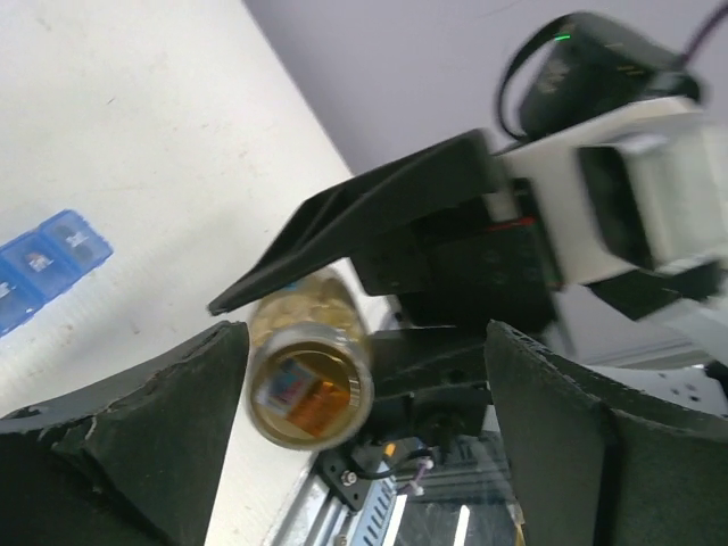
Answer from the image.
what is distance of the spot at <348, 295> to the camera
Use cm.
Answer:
19.1
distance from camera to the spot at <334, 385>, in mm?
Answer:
141
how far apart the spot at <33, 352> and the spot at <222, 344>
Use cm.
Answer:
21.5
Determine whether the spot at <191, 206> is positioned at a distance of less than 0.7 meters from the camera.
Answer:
yes
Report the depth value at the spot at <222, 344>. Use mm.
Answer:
125
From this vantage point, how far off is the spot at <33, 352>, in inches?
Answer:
10.5
